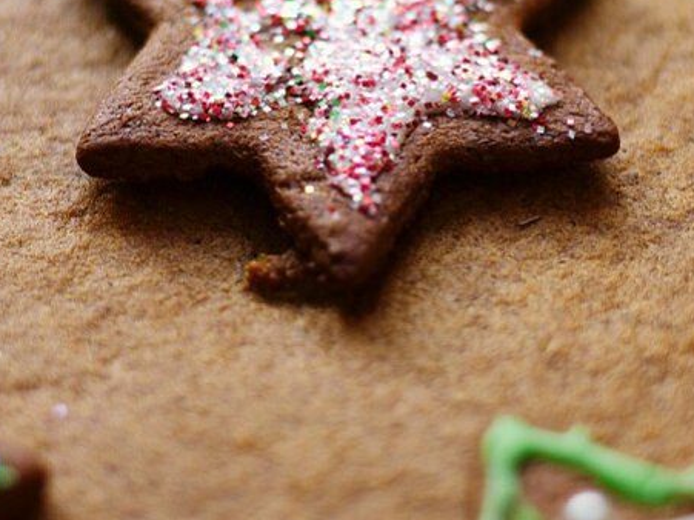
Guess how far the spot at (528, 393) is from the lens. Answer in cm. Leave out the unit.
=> 24.6
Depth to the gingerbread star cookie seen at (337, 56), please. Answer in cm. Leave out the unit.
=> 26.1
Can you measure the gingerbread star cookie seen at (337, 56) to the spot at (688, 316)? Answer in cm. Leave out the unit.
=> 4.4
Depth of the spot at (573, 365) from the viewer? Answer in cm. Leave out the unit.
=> 24.8
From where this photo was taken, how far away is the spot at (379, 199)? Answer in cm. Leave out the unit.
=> 25.0
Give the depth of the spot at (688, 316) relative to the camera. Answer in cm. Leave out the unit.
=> 25.2
